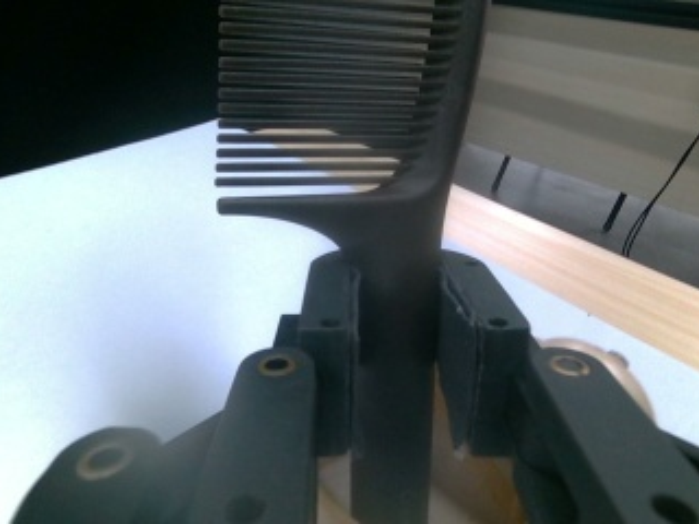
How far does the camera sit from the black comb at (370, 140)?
About 0.09 meters
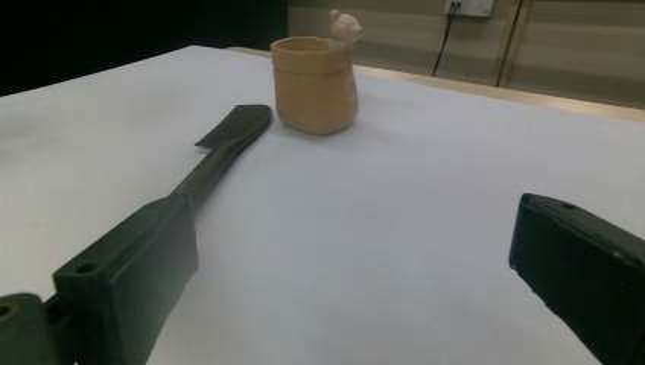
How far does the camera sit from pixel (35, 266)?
About 0.20 meters
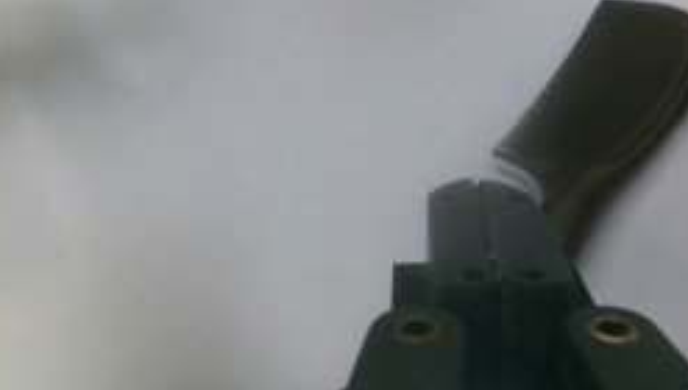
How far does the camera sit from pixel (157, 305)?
About 0.22 meters
